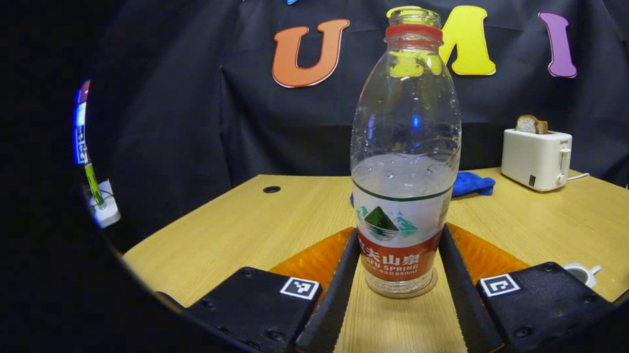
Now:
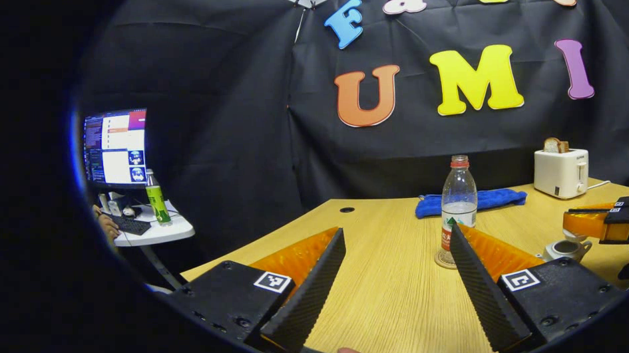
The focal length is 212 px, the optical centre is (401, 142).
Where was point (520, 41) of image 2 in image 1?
[498, 7]
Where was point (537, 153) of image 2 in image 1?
[508, 132]
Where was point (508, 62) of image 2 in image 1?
[481, 25]
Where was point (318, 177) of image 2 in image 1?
[248, 148]
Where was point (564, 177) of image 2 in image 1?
[543, 165]
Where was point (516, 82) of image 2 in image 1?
[489, 47]
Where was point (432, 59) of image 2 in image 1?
[389, 14]
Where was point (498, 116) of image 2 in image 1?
[463, 84]
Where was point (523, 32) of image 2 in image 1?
[503, 0]
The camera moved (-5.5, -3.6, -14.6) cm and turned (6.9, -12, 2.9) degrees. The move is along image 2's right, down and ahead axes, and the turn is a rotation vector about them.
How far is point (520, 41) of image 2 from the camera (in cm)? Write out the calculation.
Same point in image 1: (498, 7)
Lens distortion: too large to triangulate
Estimated depth ≈ 70.4 cm
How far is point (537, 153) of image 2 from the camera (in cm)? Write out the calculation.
Same point in image 1: (508, 132)
Lens distortion: too large to triangulate
Estimated depth ≈ 62.2 cm
